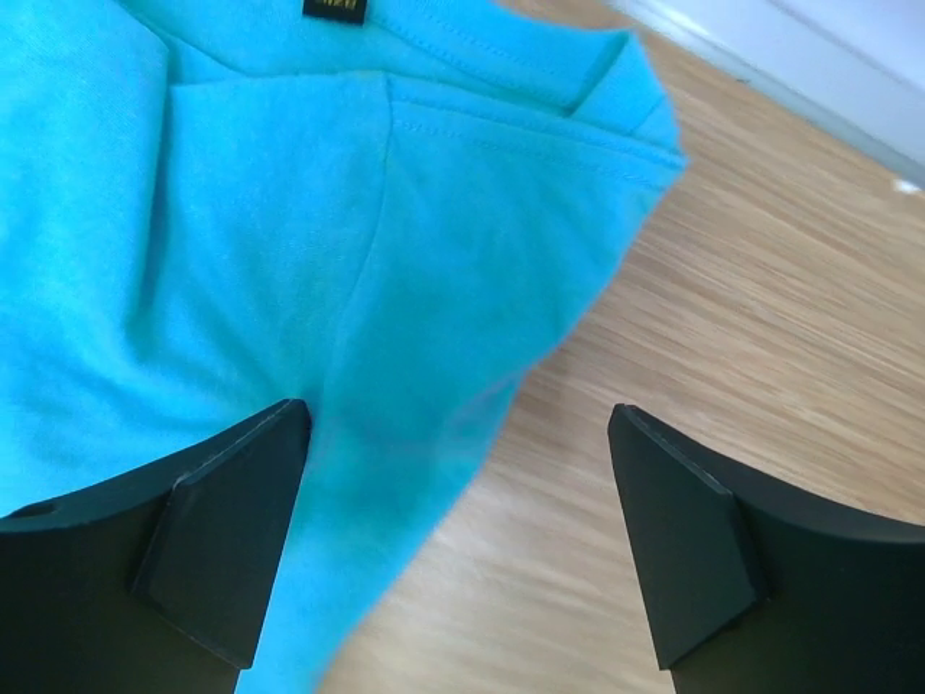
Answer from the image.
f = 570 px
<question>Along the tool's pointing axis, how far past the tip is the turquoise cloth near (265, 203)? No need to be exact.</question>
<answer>Looks like 4 centimeters.</answer>
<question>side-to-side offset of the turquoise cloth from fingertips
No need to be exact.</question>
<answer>Probably 5 centimeters to the left.</answer>
